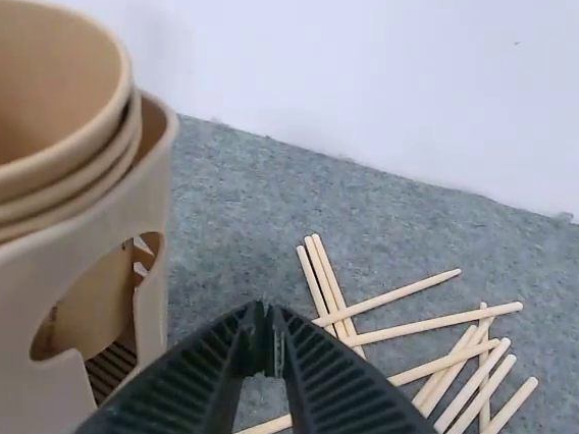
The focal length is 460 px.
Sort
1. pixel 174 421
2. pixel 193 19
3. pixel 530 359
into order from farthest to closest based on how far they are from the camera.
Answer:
pixel 193 19
pixel 530 359
pixel 174 421

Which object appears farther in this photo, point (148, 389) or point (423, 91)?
point (423, 91)

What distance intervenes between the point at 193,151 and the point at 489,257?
0.258 metres

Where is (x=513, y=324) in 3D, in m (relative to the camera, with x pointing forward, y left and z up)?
(0.316, -0.152, -0.073)

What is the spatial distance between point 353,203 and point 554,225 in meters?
0.175

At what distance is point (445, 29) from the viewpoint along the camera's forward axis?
13.55 inches

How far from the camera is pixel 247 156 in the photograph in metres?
0.408

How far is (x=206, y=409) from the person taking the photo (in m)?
0.089

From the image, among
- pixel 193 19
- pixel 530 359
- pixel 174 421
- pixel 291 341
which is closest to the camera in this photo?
pixel 174 421

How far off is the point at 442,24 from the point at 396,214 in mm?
147

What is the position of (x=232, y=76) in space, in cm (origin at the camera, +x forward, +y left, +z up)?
(40.2, 4.9, 12.2)

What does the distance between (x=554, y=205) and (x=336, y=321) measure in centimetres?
25.7

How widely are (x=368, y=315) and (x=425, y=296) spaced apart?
0.155 ft

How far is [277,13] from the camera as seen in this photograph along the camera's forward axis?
35.9cm

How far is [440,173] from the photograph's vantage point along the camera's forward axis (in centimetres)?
42.7

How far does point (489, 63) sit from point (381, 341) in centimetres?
22.5

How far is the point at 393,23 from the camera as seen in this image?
34.8cm

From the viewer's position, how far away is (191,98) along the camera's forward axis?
42.4 centimetres

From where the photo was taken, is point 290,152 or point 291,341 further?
point 290,152

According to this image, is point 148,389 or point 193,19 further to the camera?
point 193,19

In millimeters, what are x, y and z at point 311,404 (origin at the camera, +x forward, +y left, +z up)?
(91, -4, -37)

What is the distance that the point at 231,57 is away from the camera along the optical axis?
39.1 centimetres

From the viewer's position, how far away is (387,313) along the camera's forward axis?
1.018 ft
